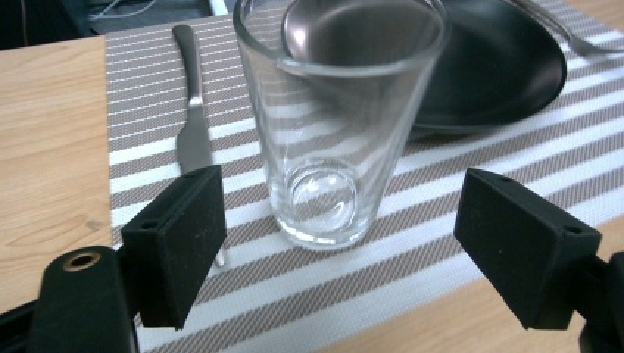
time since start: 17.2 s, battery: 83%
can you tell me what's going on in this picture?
a gripper with two black fingers is positioned around a clear drinking glass on a striped placemat, with a knife and a black dish nearby.
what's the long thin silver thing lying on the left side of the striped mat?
a table knife
Would point (302,136) be farther from the viewpoint than the striped placemat at (442,221)?
no
What's the distance from my viewpoint to point (16,183)?
187 millimeters
Pick the nearer of point (33,293) and point (415,158).
point (33,293)
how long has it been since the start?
it's been 17.2 seconds since the start.
How far does the camera sit from point (465,280)?
158 millimeters
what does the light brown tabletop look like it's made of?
wood, or something wood-look
